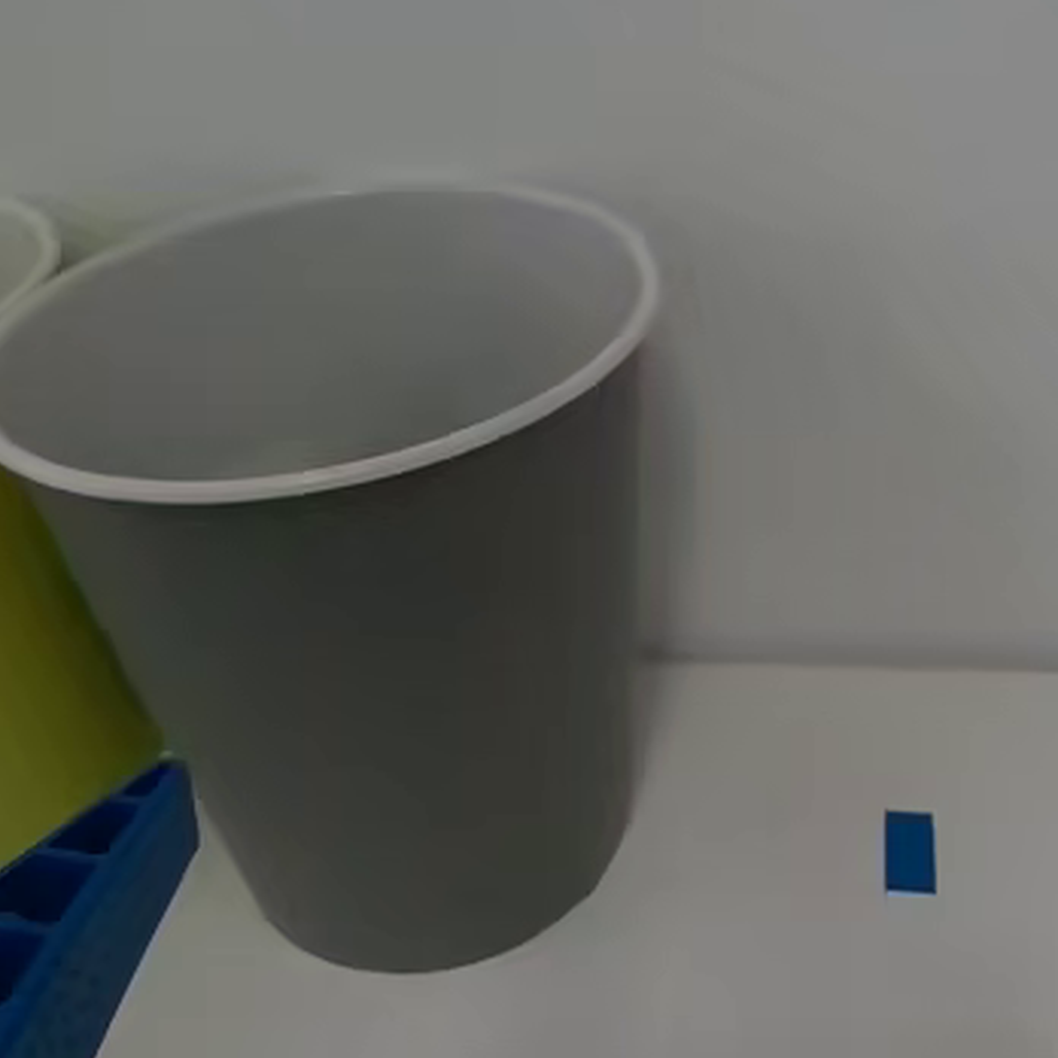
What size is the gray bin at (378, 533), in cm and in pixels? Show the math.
Physical span: about 27.2 cm
Edges: (279, 926), (317, 194)
Span in the image = sqrt((317 - 279)^2 + (926 - 194)^2) = 733 px
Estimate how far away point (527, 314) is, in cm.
44.9
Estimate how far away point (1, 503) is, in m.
0.39
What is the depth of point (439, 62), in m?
0.43
